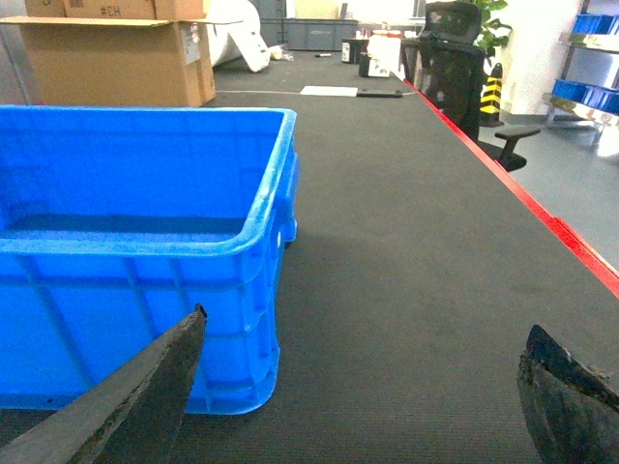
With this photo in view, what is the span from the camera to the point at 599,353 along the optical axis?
0.393 m

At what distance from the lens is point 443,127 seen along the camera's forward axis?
3.677 ft

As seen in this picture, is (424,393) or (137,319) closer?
(137,319)

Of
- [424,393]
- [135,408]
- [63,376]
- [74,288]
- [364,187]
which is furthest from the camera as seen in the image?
[364,187]

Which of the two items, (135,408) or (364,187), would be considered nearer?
(135,408)

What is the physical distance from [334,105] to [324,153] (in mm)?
490

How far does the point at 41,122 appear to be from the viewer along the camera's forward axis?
0.514 m

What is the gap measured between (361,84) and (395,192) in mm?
1146

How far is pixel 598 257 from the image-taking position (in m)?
0.545

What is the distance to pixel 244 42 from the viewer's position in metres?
1.897

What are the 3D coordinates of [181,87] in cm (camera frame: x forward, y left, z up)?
(115.8, 40.8, 45.9)

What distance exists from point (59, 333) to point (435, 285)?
1.289 ft

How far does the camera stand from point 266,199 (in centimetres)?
28.8

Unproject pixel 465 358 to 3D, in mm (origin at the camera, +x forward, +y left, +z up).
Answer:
(383, -148, -119)

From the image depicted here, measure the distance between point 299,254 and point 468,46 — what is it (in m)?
1.463

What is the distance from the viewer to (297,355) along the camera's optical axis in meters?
0.382

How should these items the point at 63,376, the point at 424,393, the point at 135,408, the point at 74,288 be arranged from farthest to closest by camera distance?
the point at 424,393 → the point at 63,376 → the point at 74,288 → the point at 135,408

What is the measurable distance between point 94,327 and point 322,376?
198 millimetres

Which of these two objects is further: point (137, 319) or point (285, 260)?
point (285, 260)

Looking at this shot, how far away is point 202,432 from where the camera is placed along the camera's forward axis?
1.025 ft

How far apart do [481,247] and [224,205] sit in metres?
0.382

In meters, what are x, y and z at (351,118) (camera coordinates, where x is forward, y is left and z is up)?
(1.193, -0.108, 0.375)

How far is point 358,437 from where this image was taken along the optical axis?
1.026ft
